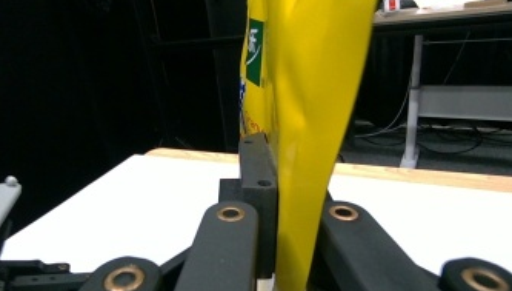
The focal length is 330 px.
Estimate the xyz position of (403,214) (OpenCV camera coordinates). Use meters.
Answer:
(0.160, 0.075, 0.370)

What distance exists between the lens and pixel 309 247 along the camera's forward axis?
0.072 m

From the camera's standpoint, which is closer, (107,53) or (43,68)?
(43,68)

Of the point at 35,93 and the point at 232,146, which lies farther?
the point at 232,146

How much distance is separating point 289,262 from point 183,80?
1.450 meters

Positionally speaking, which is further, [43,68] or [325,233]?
[43,68]

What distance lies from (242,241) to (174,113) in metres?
1.554

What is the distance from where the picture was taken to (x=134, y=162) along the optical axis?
0.580 meters

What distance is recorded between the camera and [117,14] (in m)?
1.322

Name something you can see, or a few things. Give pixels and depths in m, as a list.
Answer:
- pouch (312,117): 0.061 m

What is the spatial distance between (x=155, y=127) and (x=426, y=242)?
1.399 meters

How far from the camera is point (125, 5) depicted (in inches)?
52.83

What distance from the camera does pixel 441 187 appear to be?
407mm

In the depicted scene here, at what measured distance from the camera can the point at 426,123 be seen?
1963 mm

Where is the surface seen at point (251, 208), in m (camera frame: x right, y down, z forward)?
(-0.001, 0.014, 0.075)

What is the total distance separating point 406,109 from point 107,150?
1.516 metres

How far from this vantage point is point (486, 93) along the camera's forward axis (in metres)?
1.441

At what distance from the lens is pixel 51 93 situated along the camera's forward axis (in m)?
1.115
